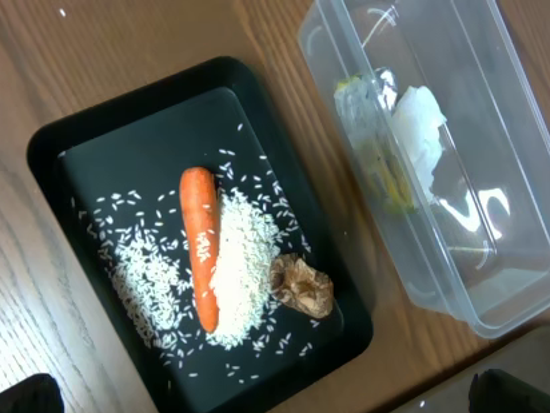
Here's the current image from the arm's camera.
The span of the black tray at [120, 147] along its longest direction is 28.5 cm.
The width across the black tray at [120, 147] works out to 19.8 cm.
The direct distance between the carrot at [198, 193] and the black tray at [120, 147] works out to 7.8 cm.
